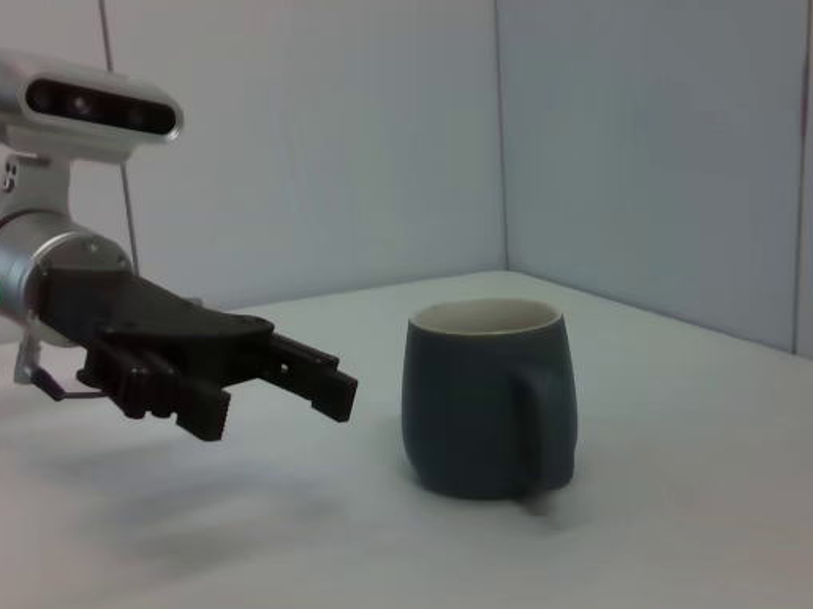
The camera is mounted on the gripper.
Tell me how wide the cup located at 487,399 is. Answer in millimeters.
Around 89 millimeters across.
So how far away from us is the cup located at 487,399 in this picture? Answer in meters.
Roughly 0.461 meters from the viewpoint.
